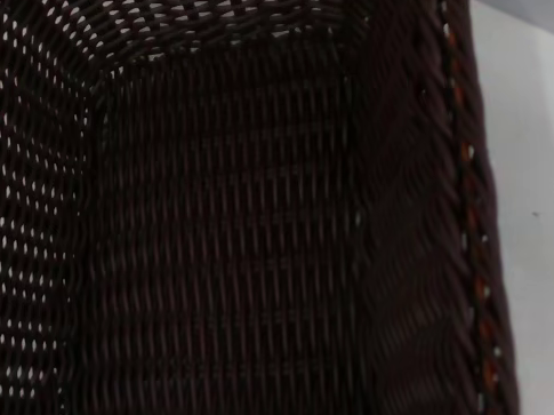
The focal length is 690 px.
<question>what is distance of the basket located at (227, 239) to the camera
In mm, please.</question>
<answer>299 millimetres or so.</answer>
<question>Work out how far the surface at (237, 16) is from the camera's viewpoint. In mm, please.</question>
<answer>It's roughly 320 millimetres from the lens.</answer>
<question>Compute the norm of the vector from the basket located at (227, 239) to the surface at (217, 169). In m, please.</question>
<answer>The distance is about 0.035 metres.</answer>
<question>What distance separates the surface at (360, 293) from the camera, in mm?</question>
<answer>280 millimetres from the camera.</answer>
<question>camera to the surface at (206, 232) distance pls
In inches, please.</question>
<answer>Its depth is about 11.9 inches.</answer>
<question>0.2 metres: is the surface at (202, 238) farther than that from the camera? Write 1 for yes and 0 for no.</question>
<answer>1</answer>
